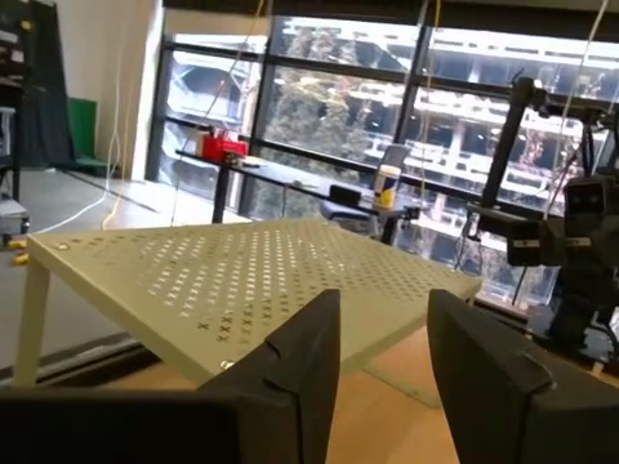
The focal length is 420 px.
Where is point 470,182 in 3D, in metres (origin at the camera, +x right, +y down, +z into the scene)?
(1.227, -0.379, 3.100)

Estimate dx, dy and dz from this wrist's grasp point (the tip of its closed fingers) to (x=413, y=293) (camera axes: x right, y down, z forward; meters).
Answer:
(0.067, 0.031, 0.231)

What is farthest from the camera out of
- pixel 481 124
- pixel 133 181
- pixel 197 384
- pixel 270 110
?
pixel 133 181

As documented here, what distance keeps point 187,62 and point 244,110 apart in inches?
34.59

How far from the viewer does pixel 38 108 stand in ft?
11.443

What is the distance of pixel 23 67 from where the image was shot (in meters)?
3.137

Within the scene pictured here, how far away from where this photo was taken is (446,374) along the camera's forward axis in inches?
3.44

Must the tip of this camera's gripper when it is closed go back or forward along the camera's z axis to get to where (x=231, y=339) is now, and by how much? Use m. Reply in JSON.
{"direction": "forward", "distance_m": 0.106}

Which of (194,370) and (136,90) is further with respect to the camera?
(136,90)

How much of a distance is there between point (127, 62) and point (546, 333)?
453.5cm

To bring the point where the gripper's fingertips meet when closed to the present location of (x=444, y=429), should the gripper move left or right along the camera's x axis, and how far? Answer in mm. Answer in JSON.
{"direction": "right", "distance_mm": 120}

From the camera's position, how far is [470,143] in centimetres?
308.2

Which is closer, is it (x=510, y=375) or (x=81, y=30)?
(x=510, y=375)

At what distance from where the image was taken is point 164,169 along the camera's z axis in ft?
14.652

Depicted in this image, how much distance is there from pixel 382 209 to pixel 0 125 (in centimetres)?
257.7

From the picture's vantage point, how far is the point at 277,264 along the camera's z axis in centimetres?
34.2

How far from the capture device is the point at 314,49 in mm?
3697

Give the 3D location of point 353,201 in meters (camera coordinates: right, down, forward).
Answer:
(0.238, -0.159, 2.193)

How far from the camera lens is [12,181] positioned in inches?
116.71

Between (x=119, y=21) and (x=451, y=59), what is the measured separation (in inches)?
123.88

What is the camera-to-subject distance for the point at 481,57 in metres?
2.995

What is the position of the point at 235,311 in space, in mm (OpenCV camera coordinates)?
(-43, 46, 247)

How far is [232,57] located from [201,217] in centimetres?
161.1

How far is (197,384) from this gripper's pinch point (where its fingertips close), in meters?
0.116

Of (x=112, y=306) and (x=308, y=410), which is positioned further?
(x=112, y=306)

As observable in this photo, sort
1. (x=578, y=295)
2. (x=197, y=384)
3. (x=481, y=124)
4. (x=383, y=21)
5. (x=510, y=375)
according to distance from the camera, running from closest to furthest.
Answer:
(x=510, y=375)
(x=197, y=384)
(x=578, y=295)
(x=481, y=124)
(x=383, y=21)

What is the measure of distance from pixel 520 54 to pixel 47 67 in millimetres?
3653
